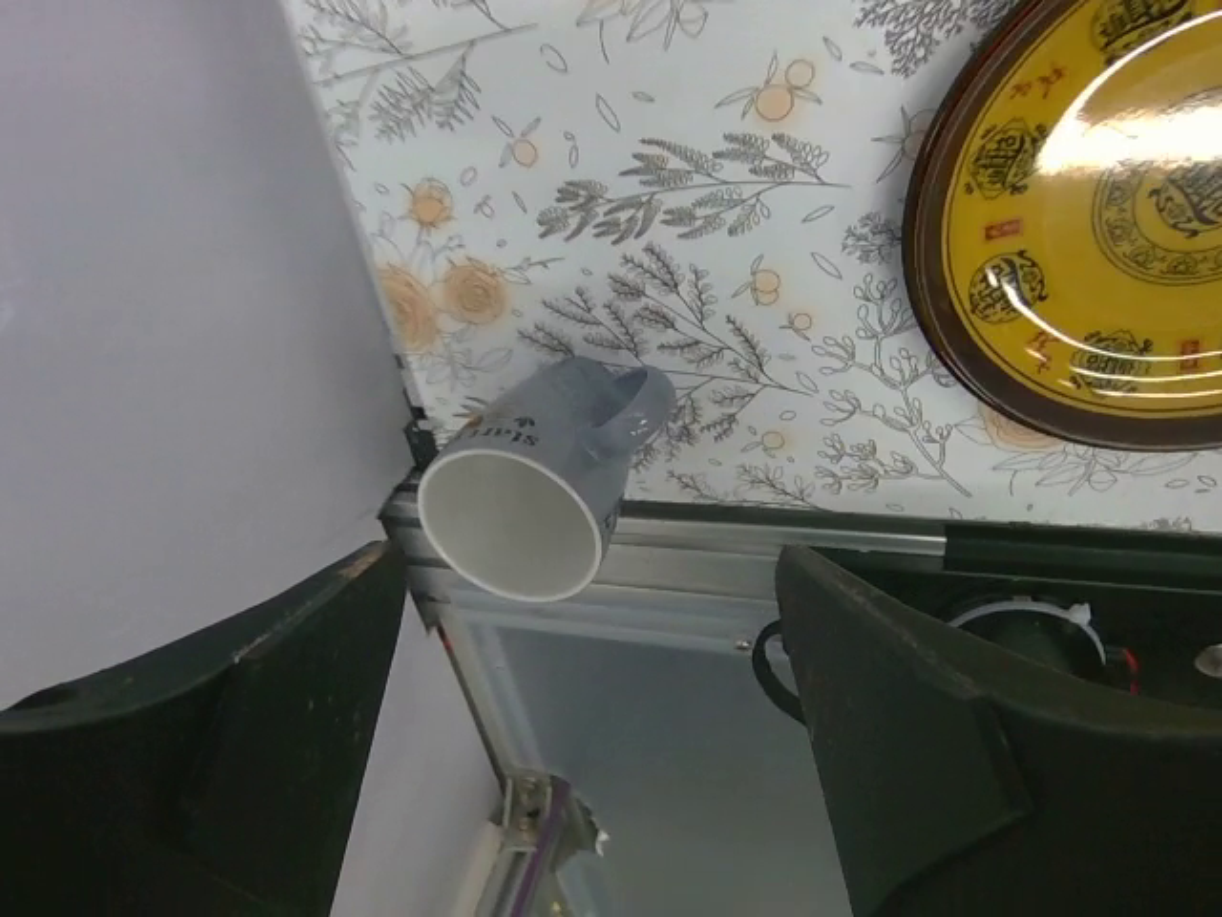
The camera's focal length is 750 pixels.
Q: Is the plate @ [1062, 220] closer to the left or right edge of the photo?
A: right
Q: After a horizontal flip (left swapped with right), which half of the image would the part of the plate @ [1062, 220] be in, right or left?
A: left
